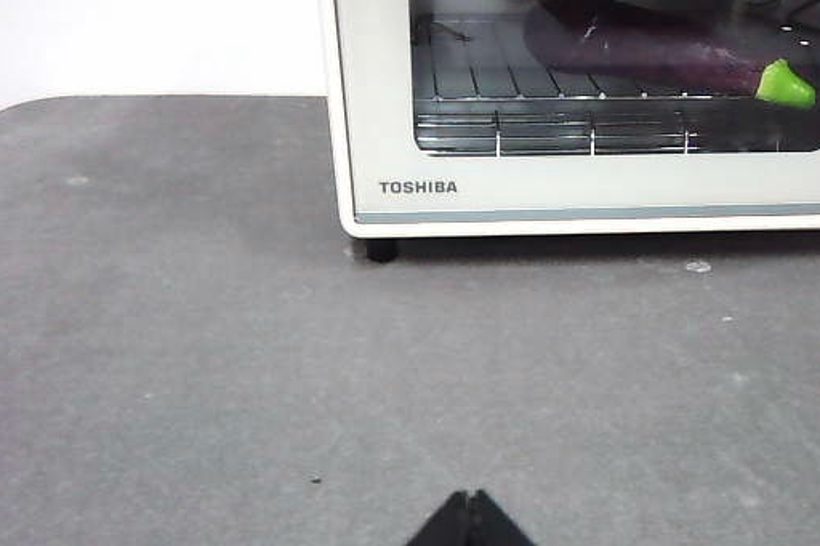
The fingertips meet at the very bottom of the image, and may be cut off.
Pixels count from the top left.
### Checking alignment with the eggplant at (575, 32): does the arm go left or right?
right

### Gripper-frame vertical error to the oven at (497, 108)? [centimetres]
6.6 up

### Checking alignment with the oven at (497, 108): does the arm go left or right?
right

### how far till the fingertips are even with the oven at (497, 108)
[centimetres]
28.5

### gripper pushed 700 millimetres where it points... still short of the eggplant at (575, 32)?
No.

